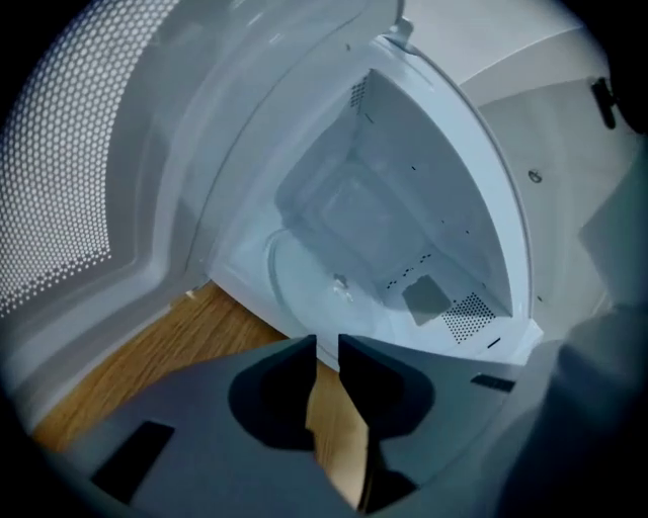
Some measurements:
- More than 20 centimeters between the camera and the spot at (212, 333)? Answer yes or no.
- no
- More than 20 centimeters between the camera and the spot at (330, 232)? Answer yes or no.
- yes
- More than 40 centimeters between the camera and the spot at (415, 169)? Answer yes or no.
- no
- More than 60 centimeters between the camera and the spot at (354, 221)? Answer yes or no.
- no
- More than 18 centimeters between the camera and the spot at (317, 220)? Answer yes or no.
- yes
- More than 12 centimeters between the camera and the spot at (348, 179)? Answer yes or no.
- yes
